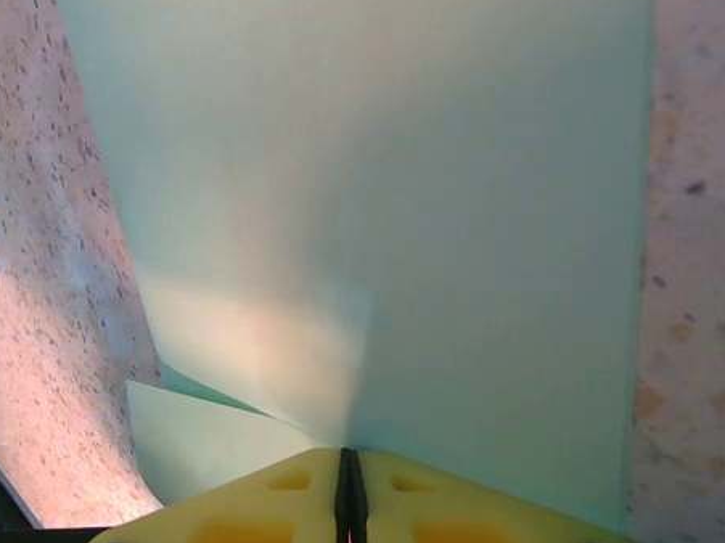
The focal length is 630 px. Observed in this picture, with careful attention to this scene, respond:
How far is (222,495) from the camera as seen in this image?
0.074m

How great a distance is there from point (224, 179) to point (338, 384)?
3.5 cm

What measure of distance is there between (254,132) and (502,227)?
0.126 ft

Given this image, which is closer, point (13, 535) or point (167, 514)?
point (167, 514)

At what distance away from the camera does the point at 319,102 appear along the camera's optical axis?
7.3cm

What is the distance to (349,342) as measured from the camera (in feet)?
0.283

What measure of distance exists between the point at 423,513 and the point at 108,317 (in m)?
0.105

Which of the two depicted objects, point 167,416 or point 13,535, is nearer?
point 13,535

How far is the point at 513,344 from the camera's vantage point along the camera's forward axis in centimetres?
6.7

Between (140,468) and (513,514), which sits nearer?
(513,514)

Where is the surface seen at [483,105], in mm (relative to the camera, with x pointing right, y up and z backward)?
(11, 16, -59)

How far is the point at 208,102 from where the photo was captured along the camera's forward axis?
0.089 metres

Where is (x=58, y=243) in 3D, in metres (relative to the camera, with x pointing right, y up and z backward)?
(-0.077, 0.007, -0.156)

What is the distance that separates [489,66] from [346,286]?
3.6cm

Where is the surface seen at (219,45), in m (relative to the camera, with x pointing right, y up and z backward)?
(-0.019, 0.030, -0.083)

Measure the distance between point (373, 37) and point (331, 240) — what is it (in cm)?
2.7

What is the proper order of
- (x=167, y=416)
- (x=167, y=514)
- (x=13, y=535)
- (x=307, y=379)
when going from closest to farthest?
(x=167, y=514)
(x=307, y=379)
(x=13, y=535)
(x=167, y=416)

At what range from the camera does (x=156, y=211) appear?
0.112 metres

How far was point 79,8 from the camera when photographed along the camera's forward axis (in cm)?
10.5

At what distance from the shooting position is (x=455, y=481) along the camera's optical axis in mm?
78

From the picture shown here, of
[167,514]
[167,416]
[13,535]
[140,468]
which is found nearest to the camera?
[167,514]

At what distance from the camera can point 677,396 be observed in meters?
0.056
